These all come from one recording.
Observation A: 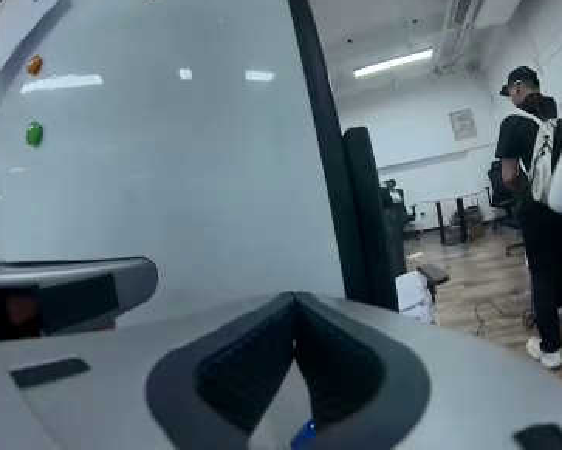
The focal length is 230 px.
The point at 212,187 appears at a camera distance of 0.19 meters.
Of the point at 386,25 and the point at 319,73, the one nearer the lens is the point at 319,73.
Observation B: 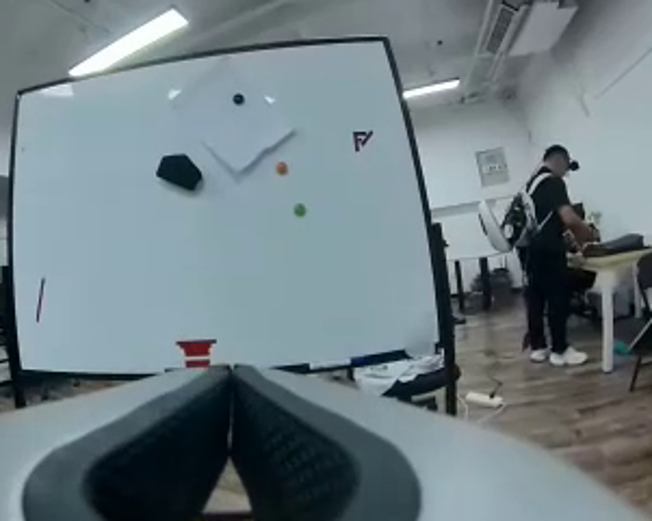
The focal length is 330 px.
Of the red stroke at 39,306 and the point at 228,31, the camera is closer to the red stroke at 39,306.
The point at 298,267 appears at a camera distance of 0.84 meters.
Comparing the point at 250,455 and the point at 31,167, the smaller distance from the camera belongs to the point at 250,455.
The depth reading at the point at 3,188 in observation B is 2.92 meters.
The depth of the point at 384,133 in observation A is 3.91 meters.
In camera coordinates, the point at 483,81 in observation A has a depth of 2.96 meters.
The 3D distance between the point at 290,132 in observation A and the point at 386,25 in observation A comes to 3.96 meters.
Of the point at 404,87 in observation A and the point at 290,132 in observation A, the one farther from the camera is the point at 404,87 in observation A.
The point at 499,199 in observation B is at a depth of 4.91 meters.
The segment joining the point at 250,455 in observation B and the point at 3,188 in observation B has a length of 5.12 meters.
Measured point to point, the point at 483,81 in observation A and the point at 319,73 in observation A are 5.29 meters apart.
